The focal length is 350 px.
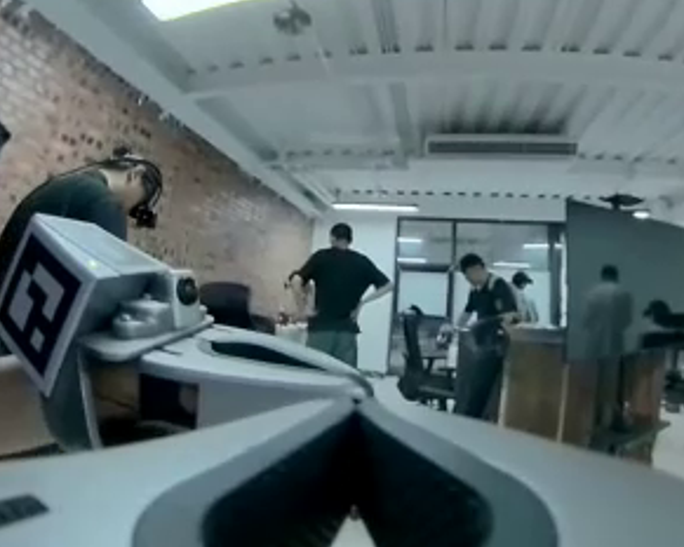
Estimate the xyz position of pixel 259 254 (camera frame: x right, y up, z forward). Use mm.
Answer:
(-987, 213, 4202)

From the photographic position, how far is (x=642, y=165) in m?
3.235

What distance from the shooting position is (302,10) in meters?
1.480

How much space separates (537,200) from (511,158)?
1.442m

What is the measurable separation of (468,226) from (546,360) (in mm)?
2636

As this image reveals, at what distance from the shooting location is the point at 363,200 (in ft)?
14.764

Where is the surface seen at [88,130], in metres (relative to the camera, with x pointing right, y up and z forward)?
(-1.598, 0.833, 1.826)

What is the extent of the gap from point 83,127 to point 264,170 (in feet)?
7.558

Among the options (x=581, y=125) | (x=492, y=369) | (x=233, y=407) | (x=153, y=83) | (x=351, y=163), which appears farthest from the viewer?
(x=351, y=163)

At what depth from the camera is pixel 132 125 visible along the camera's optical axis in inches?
84.99

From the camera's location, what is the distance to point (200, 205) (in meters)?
3.064

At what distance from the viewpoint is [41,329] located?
0.145 meters

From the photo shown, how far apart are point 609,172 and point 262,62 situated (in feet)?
12.751

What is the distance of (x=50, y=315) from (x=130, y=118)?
103.26 inches

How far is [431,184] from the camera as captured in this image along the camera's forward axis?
4225mm

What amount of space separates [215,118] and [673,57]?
3850 millimetres

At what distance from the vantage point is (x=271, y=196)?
4.401 m

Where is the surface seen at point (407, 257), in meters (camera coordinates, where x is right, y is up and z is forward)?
(0.852, 0.203, 4.546)

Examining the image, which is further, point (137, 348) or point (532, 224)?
point (532, 224)

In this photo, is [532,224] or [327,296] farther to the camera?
[532,224]

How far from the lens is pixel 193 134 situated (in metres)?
2.817

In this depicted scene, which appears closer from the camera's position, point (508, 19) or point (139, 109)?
point (508, 19)

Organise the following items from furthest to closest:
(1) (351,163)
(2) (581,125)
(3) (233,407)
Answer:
(1) (351,163)
(2) (581,125)
(3) (233,407)
